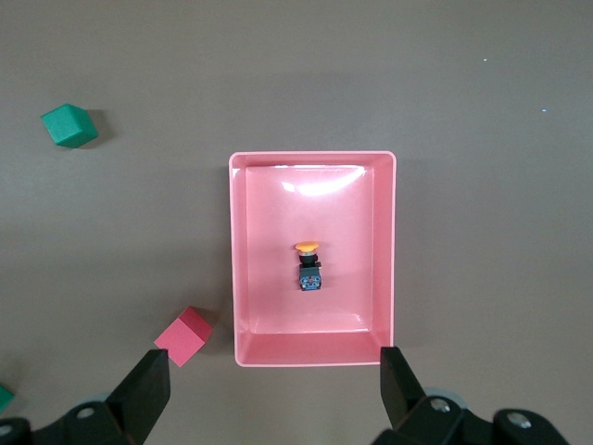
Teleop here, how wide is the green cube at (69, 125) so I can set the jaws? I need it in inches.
Around 2.7 in, I'd say.
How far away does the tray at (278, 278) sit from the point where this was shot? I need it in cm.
The camera is 62.7 cm from the tray at (278, 278).
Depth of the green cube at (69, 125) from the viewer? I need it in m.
It's roughly 0.553 m from the lens.
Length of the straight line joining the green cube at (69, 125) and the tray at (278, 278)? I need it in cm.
roughly 41.2 cm
